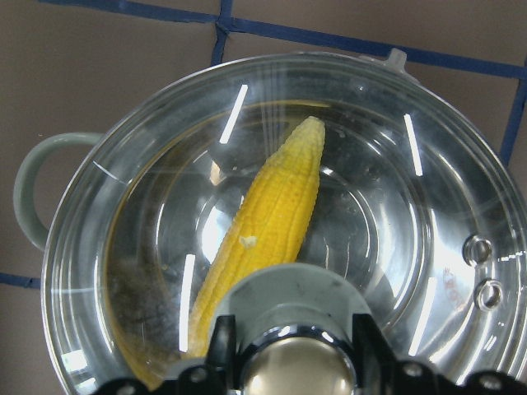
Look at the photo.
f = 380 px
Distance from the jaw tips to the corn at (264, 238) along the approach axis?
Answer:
7.0 centimeters
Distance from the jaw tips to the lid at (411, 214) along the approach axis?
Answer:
9.7 centimeters
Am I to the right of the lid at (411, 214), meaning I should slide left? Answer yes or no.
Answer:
no
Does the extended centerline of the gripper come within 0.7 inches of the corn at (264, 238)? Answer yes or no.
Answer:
no
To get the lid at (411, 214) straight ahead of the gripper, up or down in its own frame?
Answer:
up
